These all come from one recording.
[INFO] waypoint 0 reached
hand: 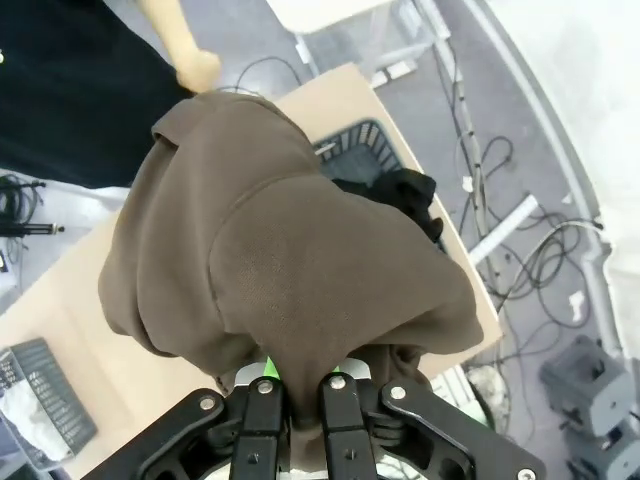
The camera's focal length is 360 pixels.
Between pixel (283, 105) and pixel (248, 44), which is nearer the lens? Pixel (283, 105).
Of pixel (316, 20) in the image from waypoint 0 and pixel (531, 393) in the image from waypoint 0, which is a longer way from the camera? Pixel (531, 393) in the image from waypoint 0.
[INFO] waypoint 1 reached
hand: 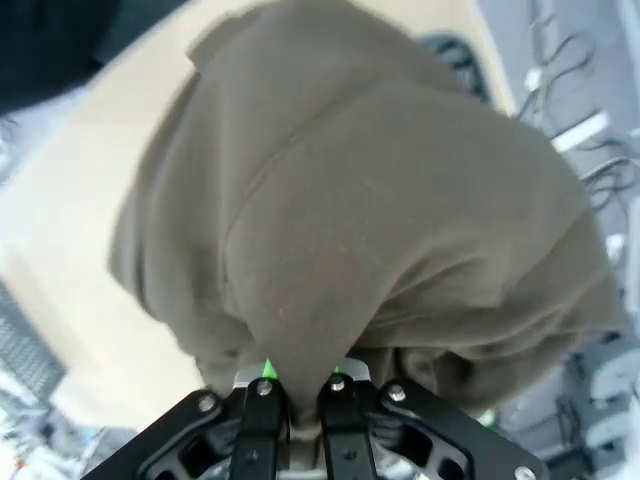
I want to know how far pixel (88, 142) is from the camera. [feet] 1.3 ft.
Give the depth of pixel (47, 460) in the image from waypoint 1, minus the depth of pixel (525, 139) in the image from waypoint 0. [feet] 0.8 ft.
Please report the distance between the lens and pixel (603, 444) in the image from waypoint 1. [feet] 4.4 ft.
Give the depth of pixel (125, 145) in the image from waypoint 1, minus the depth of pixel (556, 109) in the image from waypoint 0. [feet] -3.1 ft.
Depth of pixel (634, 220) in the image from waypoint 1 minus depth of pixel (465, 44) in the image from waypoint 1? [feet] 3.2 ft.
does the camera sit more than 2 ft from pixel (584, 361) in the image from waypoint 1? Yes.
